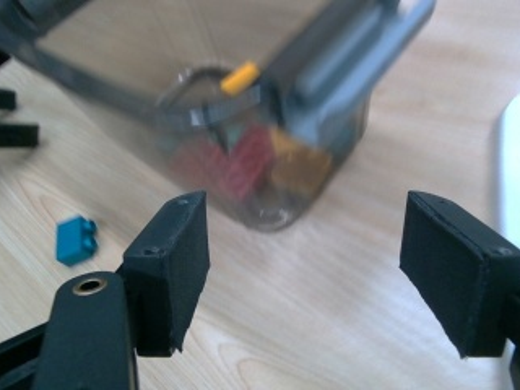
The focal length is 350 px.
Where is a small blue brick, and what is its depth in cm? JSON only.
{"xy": [75, 246], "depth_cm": 24.8}
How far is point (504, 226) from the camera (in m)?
0.196
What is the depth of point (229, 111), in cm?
11.8
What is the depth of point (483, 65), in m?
0.277
